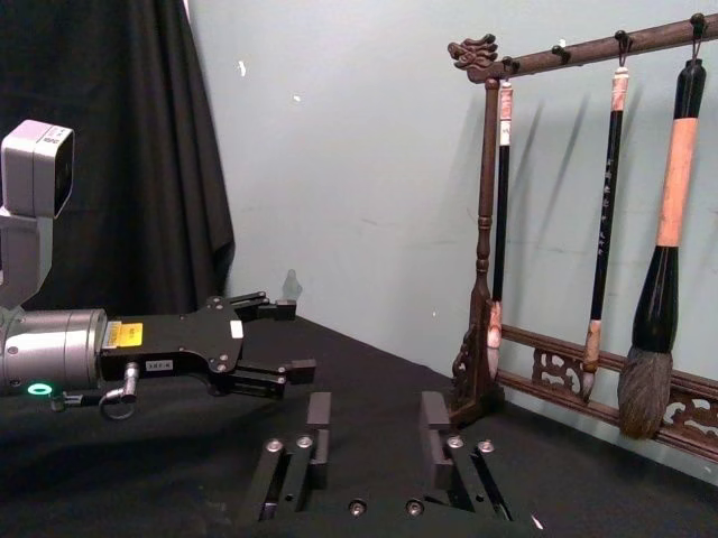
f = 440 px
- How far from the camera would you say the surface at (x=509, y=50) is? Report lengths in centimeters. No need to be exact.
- About 43 cm.
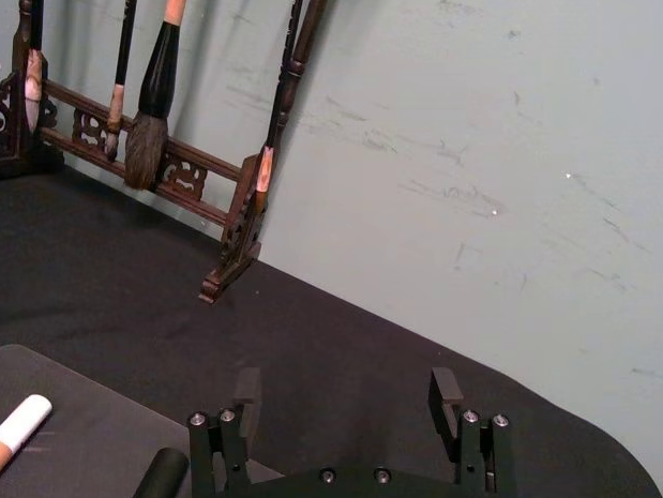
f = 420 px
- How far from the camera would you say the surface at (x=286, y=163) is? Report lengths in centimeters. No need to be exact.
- About 40 cm.
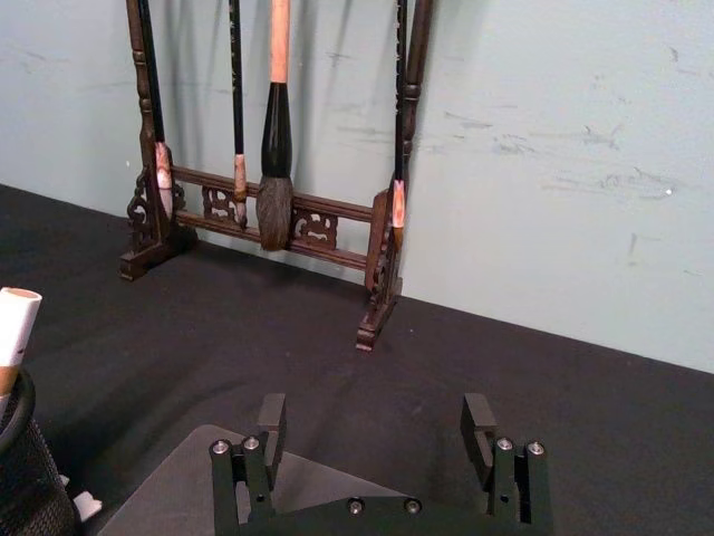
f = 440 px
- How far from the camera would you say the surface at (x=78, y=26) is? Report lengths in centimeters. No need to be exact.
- About 48 cm.
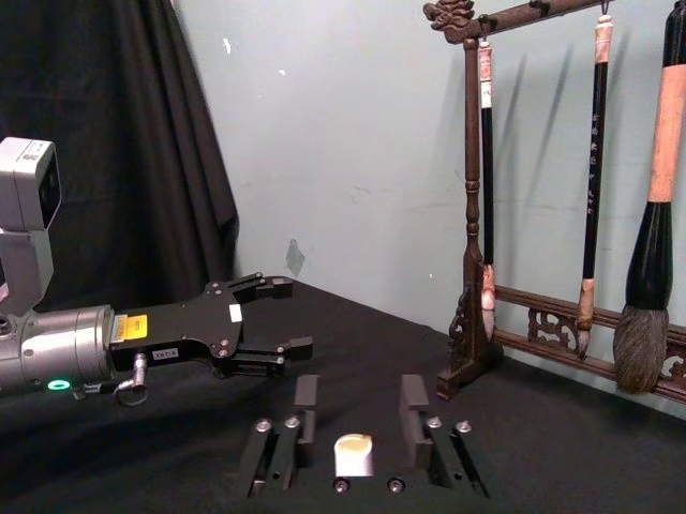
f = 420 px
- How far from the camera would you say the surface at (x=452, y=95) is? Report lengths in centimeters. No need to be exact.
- About 45 cm.
